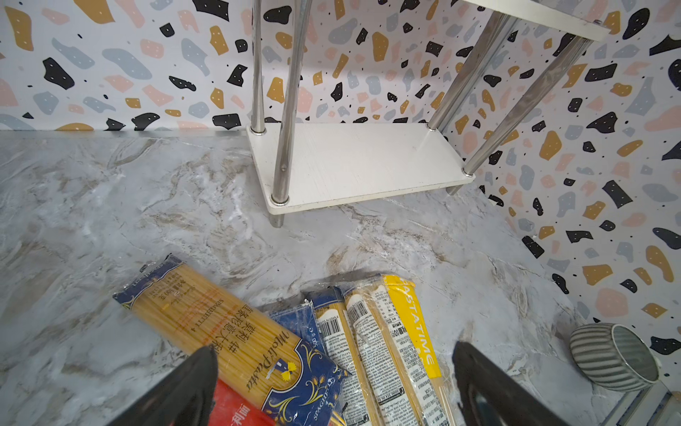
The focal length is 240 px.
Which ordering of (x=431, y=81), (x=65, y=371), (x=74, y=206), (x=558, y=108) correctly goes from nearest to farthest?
(x=65, y=371) < (x=74, y=206) < (x=558, y=108) < (x=431, y=81)

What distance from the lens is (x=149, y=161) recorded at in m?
0.430

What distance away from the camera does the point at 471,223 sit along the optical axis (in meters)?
0.584

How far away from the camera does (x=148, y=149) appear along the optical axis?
17.44 inches

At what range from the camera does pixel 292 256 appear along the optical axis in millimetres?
407

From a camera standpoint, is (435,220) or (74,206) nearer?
(74,206)

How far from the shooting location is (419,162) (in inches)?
21.45

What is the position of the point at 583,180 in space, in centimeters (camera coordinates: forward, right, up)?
(54.3, 56.1, 9.5)

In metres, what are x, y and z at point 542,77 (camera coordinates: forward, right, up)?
(0.416, 0.358, 0.240)

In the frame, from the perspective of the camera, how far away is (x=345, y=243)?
0.450 meters

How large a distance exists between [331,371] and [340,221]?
10.07 inches

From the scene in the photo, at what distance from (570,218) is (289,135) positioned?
684mm

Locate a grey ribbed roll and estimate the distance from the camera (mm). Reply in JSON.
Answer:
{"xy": [612, 358], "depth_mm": 393}

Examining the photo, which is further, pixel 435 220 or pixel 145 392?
pixel 435 220

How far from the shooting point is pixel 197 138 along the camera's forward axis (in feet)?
1.608

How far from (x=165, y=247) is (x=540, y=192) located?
83.0 centimetres

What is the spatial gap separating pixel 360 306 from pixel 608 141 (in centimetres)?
62.1

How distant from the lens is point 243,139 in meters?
0.524
